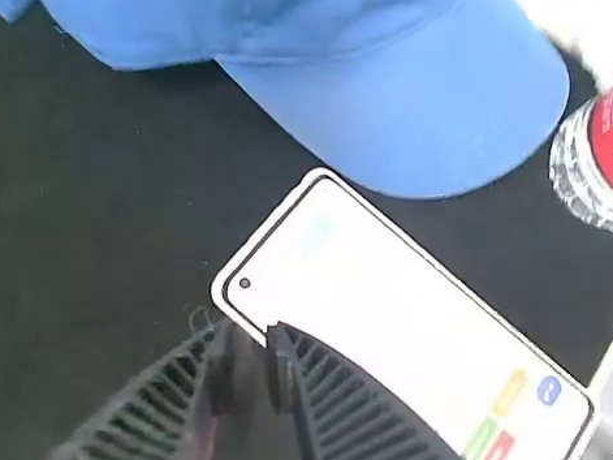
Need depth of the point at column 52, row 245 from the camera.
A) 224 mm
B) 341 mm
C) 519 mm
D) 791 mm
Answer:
A
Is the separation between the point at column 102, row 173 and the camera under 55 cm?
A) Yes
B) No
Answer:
A
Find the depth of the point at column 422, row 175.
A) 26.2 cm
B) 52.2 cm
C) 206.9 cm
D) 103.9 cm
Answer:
A
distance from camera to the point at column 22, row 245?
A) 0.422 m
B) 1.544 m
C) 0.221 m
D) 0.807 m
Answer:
C
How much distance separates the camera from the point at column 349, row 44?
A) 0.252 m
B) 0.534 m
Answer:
A
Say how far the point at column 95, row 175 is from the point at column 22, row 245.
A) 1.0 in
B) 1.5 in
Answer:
B
